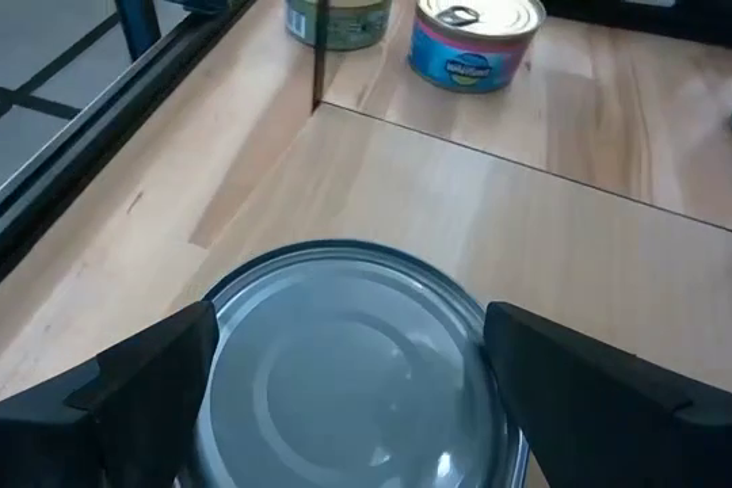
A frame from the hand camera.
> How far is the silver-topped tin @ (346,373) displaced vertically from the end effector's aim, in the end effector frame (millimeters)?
In the eye-in-hand camera, the up/down gap between the gripper's aim and the silver-topped tin @ (346,373) is 12 millimeters down.
